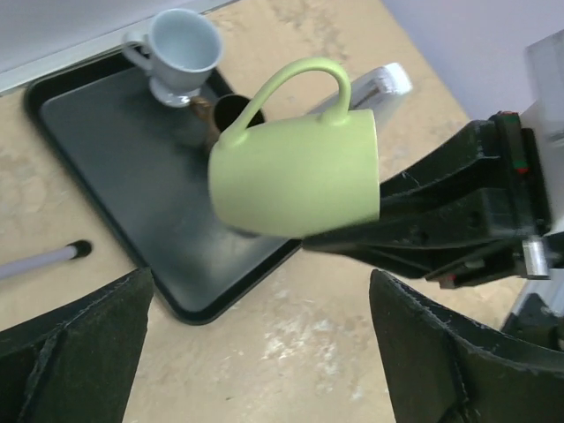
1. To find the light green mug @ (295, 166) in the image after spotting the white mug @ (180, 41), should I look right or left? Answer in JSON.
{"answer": "right"}
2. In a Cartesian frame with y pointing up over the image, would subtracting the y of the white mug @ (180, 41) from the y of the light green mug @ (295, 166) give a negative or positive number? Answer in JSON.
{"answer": "negative"}
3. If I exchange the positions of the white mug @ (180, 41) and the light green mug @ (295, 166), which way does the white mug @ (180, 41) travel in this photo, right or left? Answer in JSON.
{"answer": "right"}
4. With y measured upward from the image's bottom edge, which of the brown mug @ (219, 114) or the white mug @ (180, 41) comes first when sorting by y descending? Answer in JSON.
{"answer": "the white mug"}
